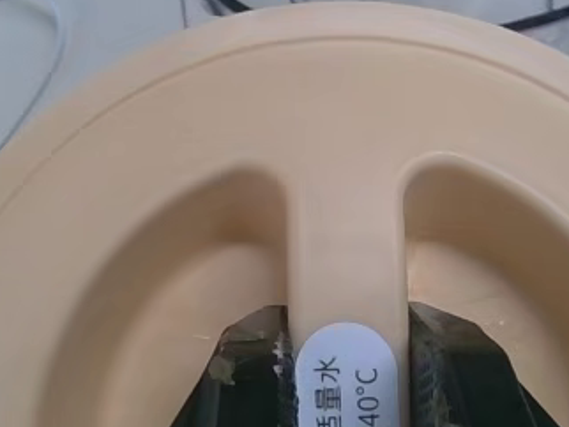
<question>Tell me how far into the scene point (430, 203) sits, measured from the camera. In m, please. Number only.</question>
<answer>0.108</answer>
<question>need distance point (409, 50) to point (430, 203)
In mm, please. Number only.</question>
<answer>24</answer>
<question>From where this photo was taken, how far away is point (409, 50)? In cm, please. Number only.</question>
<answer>10.9</answer>
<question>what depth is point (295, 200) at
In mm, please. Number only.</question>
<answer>99</answer>
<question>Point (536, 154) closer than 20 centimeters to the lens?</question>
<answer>yes</answer>
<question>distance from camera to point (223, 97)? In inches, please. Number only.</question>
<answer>4.2</answer>
